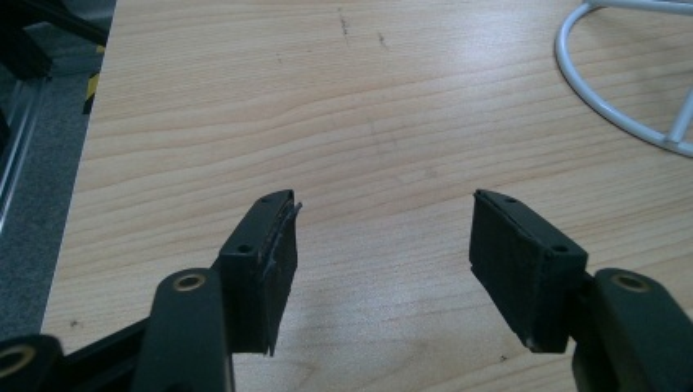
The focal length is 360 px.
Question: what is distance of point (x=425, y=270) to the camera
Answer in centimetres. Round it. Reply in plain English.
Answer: In this image, the depth of point (x=425, y=270) is roughly 14 centimetres.

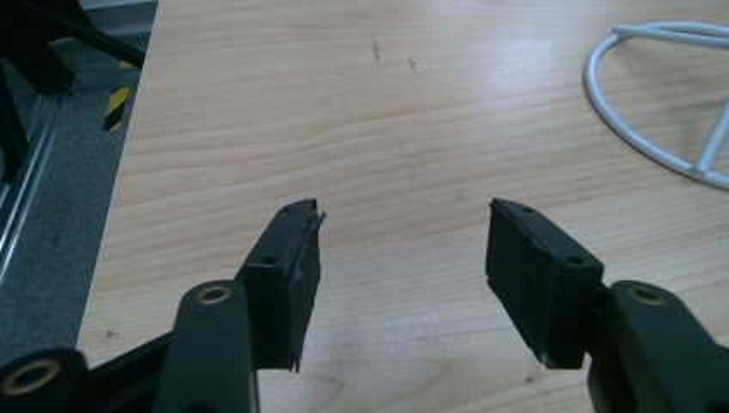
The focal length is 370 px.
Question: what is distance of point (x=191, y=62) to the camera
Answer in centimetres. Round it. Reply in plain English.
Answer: In this image, the depth of point (x=191, y=62) is roughly 24 centimetres.

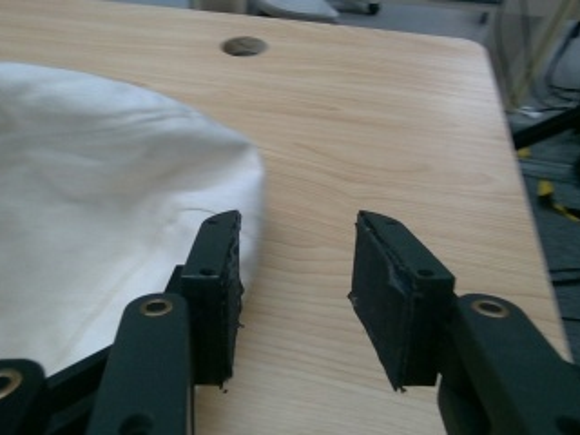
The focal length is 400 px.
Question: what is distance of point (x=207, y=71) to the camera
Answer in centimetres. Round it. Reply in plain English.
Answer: In this image, the depth of point (x=207, y=71) is roughly 37 centimetres.

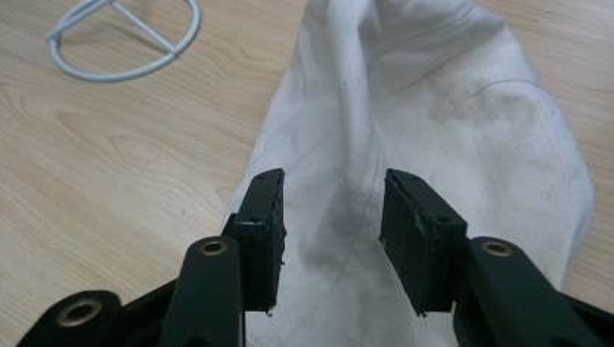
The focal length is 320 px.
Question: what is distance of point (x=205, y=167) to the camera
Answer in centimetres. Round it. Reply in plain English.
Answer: In this image, the depth of point (x=205, y=167) is roughly 22 centimetres.

